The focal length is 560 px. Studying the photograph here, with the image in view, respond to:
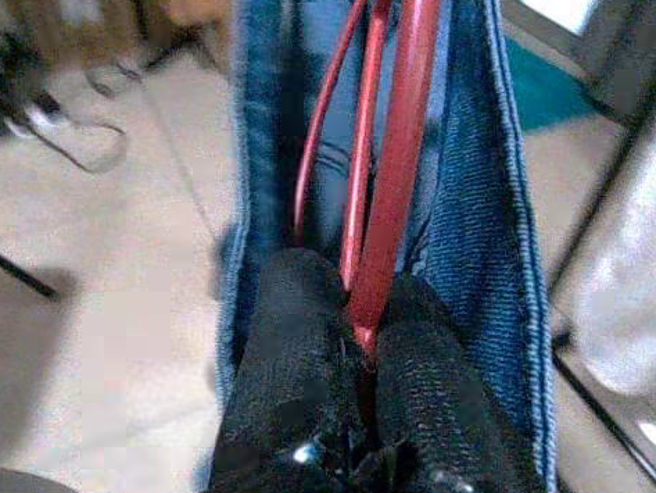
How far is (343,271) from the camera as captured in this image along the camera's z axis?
0.293 feet

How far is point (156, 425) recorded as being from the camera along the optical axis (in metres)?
0.86

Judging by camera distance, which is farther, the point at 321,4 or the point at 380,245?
the point at 321,4

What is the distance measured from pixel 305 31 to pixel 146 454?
0.82 meters

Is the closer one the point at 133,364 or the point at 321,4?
the point at 321,4

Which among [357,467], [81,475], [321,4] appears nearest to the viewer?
[357,467]

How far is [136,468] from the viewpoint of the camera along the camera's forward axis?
827 mm

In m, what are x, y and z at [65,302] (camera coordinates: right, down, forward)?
(-0.465, 0.098, 0.975)

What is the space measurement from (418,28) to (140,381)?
0.93 meters

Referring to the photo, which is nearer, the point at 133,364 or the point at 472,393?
the point at 472,393

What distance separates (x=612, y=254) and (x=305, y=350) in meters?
0.62

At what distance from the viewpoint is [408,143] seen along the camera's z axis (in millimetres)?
68

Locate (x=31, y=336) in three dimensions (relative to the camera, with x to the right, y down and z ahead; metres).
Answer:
(-0.505, 0.153, 0.932)

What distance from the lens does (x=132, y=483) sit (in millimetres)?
813

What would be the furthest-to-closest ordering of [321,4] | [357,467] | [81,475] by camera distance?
1. [81,475]
2. [321,4]
3. [357,467]

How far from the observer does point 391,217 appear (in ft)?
0.23

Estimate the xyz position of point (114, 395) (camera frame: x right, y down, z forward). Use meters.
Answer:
(-0.342, 0.237, 0.885)

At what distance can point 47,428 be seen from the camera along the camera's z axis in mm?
846

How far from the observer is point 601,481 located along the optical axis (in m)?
0.85

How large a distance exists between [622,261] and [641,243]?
30 millimetres

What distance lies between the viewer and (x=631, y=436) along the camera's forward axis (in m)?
0.91

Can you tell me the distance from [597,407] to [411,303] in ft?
3.22
